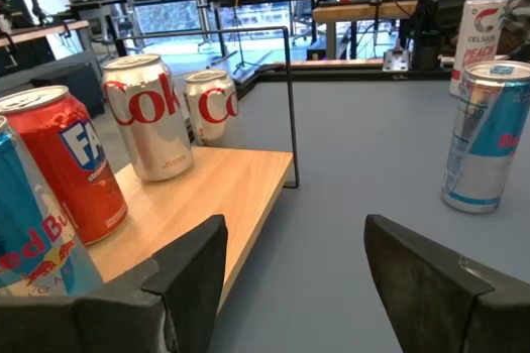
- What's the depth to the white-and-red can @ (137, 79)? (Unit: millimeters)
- About 299 millimetres
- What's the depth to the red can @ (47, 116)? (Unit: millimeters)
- About 227 millimetres
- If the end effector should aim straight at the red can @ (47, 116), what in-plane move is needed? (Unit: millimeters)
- Left: 163 millimetres, then up: 17 millimetres
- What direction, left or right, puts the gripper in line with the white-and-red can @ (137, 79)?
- Left
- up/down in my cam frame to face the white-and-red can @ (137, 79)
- Up
